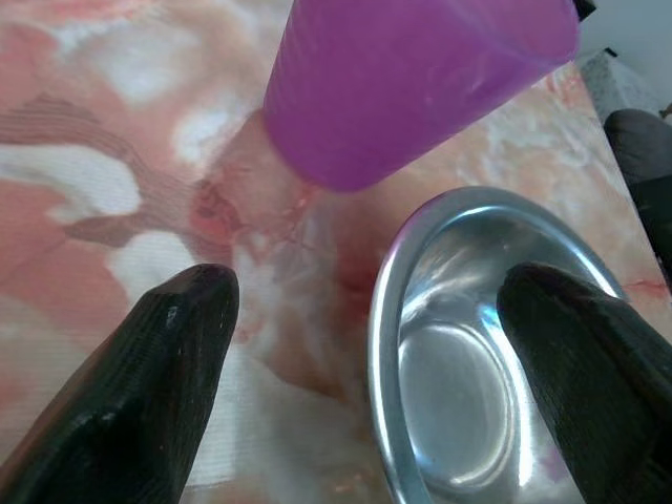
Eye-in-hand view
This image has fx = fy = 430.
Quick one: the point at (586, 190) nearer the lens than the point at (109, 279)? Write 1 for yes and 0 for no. 0
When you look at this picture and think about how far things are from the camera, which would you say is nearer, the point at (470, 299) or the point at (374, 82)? the point at (374, 82)
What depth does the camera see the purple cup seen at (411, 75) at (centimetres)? 9.9 centimetres
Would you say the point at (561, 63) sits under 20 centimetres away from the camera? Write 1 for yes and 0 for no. 1
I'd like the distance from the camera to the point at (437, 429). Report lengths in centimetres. 14.5 centimetres
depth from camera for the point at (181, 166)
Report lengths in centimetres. 13.6 centimetres
